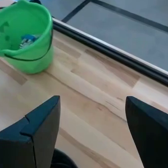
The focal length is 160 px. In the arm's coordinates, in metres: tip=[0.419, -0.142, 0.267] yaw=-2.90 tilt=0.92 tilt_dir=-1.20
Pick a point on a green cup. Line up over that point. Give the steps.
Green cup: at (18, 36)
Going straight down, the gripper lands at: (108, 153)
Error right in the picture ≈ -0.228 m
Error up in the picture ≈ 0.296 m
Picture right, in the arm's axes = (cos(yaw), sin(yaw)) = (cos(-2.90), sin(-2.90)) = (-0.971, -0.239)
Picture up, in the arm's axes = (-sin(yaw), cos(yaw)) = (0.239, -0.971)
Move = error right × picture right + error up × picture up = -0.228 × (-0.971, -0.239) + 0.296 × (0.239, -0.971) = (0.292, -0.233) m
Goal = tip + move = (0.419, -0.142) + (0.292, -0.233) = (0.711, -0.375) m
Distance to move = √(0.292² + (-0.233)²) = 0.374 m
Lined up before the move (within 0.02 m)? 0.374 ≥ 0.02, so no
